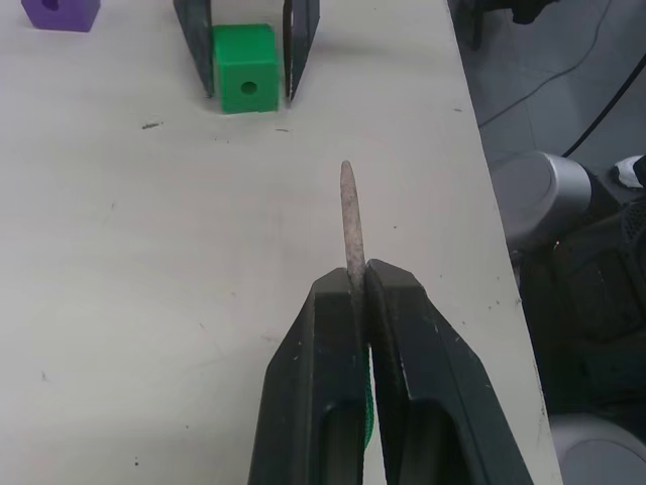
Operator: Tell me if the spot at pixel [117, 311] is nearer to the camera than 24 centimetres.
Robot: yes
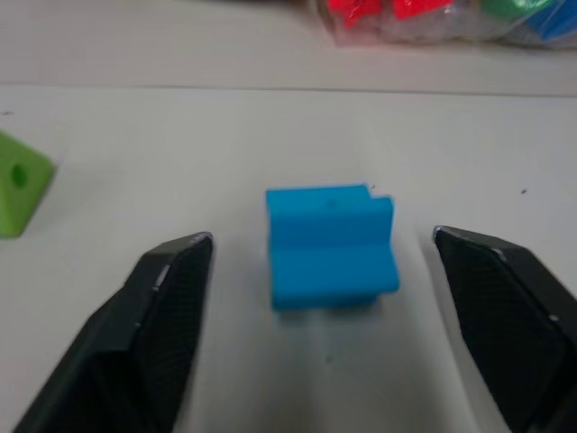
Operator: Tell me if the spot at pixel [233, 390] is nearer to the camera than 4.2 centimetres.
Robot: no
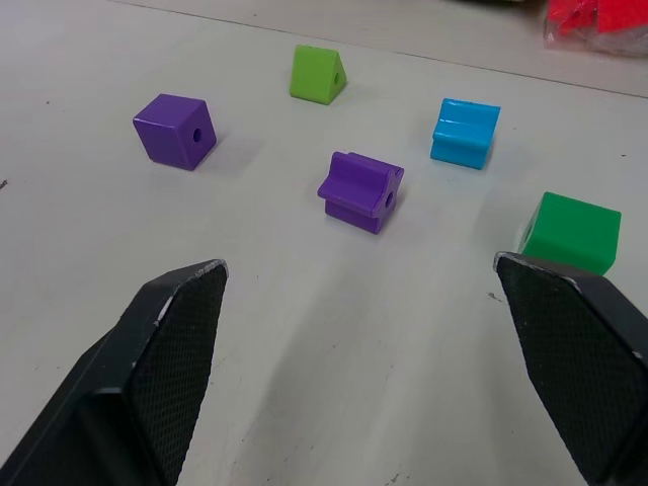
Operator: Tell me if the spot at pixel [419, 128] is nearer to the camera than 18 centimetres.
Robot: no
